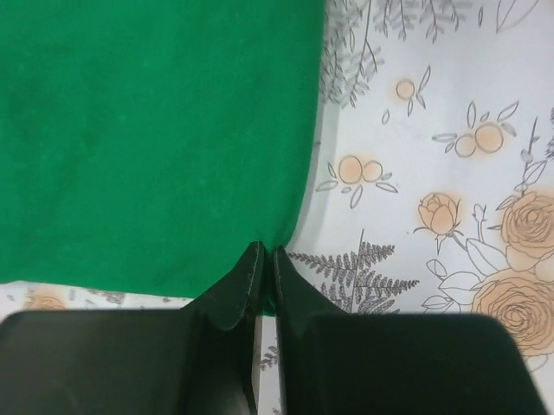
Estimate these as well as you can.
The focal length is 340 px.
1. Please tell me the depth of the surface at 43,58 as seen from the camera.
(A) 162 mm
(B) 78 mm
(A) 162 mm
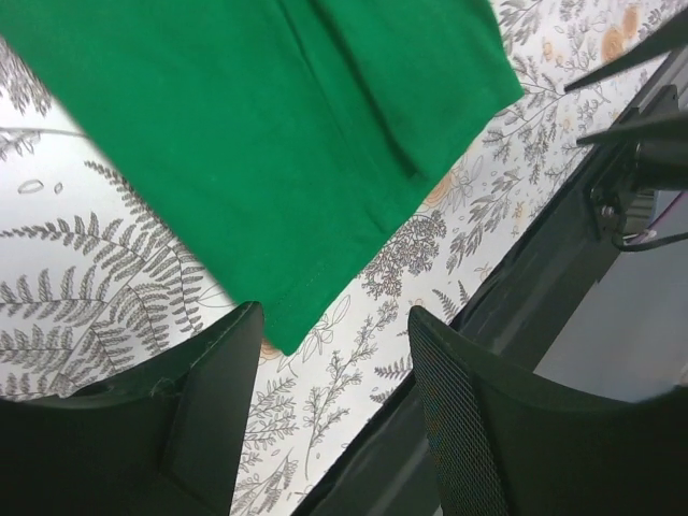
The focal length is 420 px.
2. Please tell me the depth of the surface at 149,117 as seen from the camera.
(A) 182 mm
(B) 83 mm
(A) 182 mm
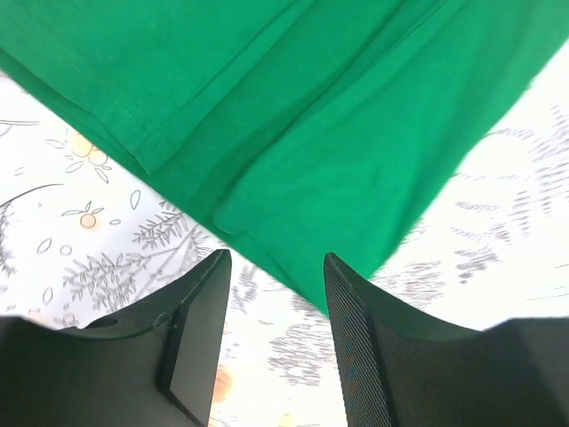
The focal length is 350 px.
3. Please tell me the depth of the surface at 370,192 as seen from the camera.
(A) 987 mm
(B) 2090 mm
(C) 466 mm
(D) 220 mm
(D) 220 mm
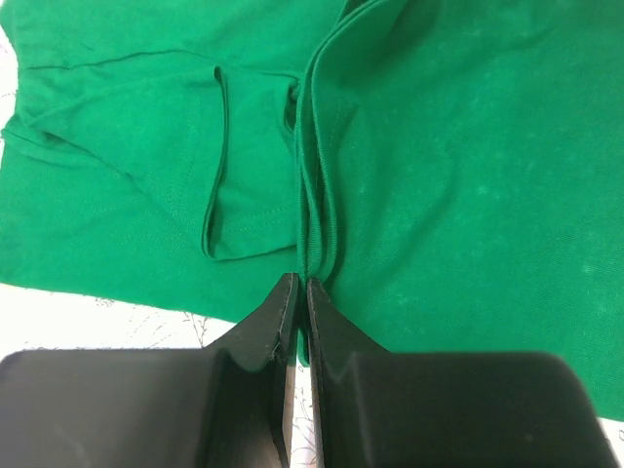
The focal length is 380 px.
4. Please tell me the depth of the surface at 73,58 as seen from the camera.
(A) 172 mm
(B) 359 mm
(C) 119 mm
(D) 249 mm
(D) 249 mm
